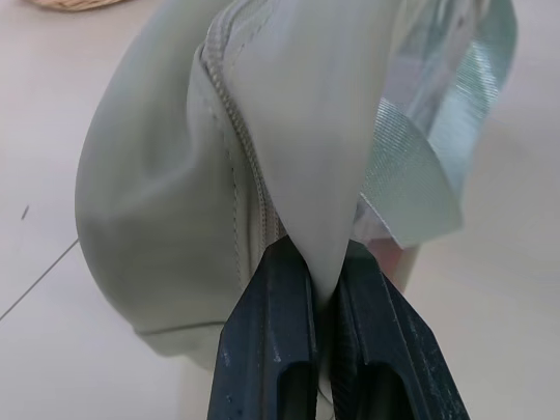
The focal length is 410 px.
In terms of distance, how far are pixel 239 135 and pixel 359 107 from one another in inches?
1.00

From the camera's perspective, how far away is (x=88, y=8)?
38.1cm

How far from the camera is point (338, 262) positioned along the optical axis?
0.242 ft

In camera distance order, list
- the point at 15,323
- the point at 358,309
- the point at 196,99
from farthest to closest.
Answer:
the point at 15,323, the point at 196,99, the point at 358,309

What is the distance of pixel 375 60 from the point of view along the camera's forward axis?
7.5cm

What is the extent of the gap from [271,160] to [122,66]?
62mm

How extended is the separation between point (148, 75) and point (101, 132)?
0.060ft

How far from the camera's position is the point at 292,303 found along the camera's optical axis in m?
0.067

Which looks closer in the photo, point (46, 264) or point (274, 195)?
point (274, 195)

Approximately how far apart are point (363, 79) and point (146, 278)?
0.244ft

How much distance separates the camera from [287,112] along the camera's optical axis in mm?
76

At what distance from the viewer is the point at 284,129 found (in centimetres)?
7.6

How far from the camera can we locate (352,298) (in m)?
0.068

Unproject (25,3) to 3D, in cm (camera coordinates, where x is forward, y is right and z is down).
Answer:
(40.1, -25.2, -20.5)

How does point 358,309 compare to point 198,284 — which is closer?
point 358,309

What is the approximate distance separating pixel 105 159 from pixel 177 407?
0.446 feet

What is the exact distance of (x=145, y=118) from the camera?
3.67 inches

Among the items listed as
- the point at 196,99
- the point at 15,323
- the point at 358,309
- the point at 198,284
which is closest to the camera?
the point at 358,309

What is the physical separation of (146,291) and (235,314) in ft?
0.182

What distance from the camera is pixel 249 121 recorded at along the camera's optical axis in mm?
81

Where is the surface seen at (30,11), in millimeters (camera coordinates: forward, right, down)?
(392, -241, -192)

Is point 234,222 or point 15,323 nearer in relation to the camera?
point 234,222

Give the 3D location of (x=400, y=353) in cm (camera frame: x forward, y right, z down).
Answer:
(6.2, 1.8, 2.2)
